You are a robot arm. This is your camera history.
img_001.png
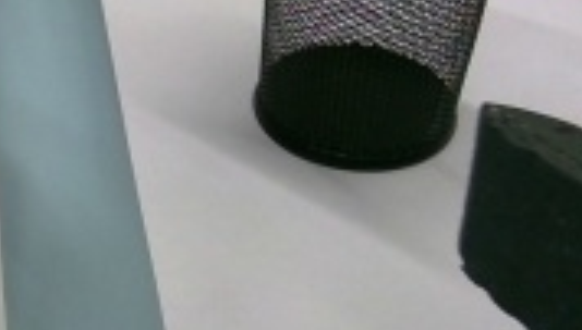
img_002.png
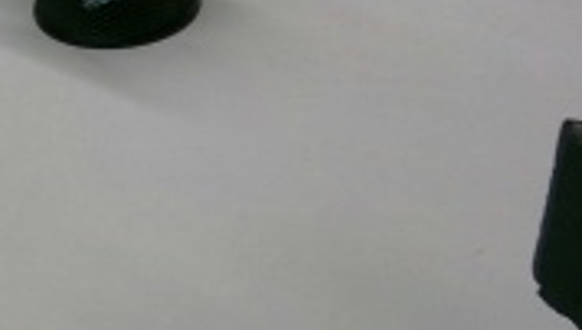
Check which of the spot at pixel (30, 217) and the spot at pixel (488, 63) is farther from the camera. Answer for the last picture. The spot at pixel (488, 63)
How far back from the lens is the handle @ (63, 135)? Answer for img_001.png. 0.117 m
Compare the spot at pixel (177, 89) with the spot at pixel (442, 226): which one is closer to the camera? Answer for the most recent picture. The spot at pixel (442, 226)
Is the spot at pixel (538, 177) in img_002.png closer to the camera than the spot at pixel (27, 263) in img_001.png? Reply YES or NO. NO
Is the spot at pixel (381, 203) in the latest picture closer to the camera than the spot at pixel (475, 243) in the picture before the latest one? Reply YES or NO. NO
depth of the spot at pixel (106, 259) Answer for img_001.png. 0.119 m
